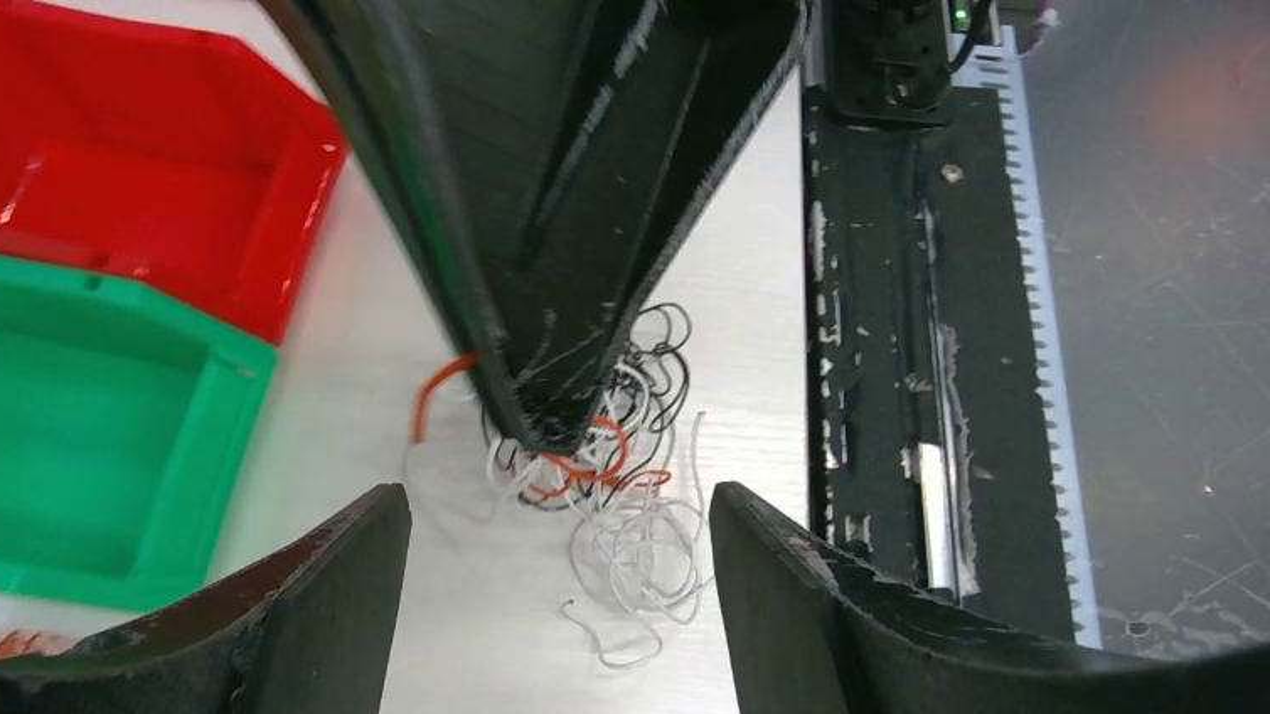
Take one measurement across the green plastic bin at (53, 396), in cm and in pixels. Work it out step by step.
Physical size ≈ 12.1 cm
Edge pixels: (0, 590), (64, 268)
Size in pixels = √((64 - 0)² + (590 - 268)²) = 328 px
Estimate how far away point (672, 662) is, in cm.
32.4
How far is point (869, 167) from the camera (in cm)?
40.3
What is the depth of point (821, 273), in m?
0.383
